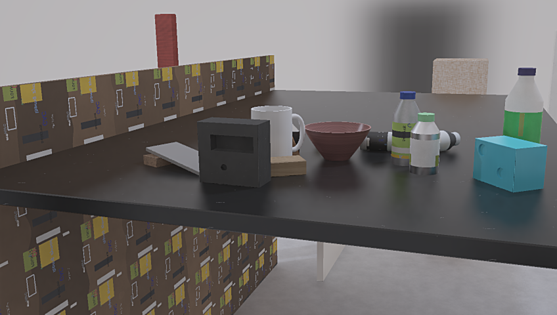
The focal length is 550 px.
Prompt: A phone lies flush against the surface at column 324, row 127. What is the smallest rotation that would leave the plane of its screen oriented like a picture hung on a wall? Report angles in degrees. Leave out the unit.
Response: 27

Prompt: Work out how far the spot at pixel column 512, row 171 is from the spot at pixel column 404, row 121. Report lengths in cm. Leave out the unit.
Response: 23.7

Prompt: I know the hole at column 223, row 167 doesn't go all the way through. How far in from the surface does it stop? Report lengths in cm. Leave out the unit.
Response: 0.8

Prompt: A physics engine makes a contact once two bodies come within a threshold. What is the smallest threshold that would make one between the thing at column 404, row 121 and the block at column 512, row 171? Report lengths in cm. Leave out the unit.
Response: 12.8

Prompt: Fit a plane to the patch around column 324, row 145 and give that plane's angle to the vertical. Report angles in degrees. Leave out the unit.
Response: 34

